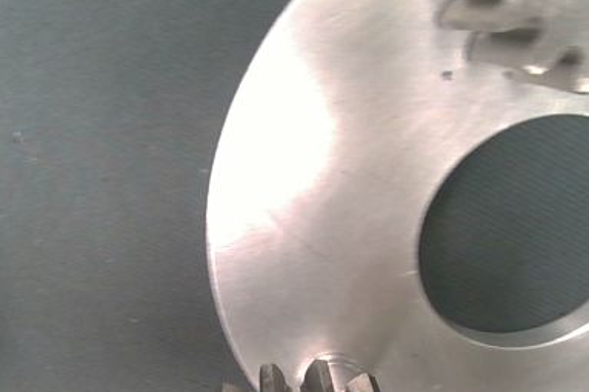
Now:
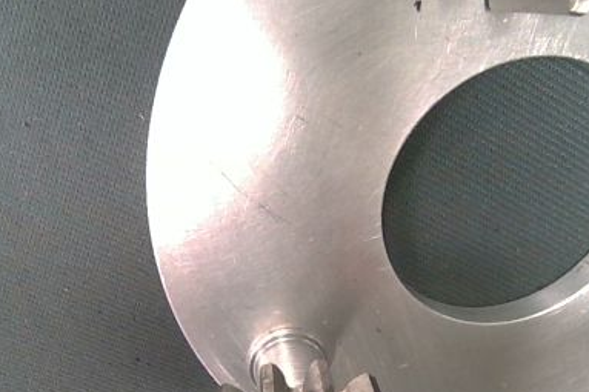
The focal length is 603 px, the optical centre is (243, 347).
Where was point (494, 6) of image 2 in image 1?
[514, 76]
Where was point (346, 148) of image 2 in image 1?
[385, 196]
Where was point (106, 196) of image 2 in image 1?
[172, 239]
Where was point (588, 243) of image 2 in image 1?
out of view
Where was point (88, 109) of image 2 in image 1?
[158, 166]
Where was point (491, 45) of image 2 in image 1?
[513, 106]
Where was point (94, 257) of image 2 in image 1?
[159, 292]
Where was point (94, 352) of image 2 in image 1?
[157, 376]
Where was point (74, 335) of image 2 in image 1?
[140, 361]
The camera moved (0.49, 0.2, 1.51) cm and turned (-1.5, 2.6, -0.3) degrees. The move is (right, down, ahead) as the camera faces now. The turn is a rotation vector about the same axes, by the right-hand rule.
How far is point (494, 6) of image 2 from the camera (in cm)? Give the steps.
Match in image 1: (514, 76)
Lens distortion: small
Corrected for the turn = (514, 76) rotated by (1.5, -2.6, 0.3) degrees = (486, 64)
Parallax in y = 64 − 6 = 58 px
Pixels from centre = 64 − 347 = -283 px
Depth = (focal length × move down − pixels from centre × move ahead) / parallax = (603 × 0.2 − (-283) × 1.51) / 58 = (120.6 − (-427.33)) / 58 = 547.93 / 58 = 9.4 cm
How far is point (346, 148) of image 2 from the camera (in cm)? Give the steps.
Match in image 1: (385, 196)
Lens distortion: small
Corrected for the turn = (385, 196) rotated by (1.5, -2.6, 0.3) degrees = (358, 181)
Parallax in y = 181 − 148 = 33 px
Pixels from centre = 181 − 347 = -166 px
Depth = (focal length × move down − pixels from centre × move ahead) / parallax = (603 × 0.2 − (-166) × 1.51) / 33 = (120.6 − (-250.66)) / 33 = 371.26 / 33 = 11.3 cm
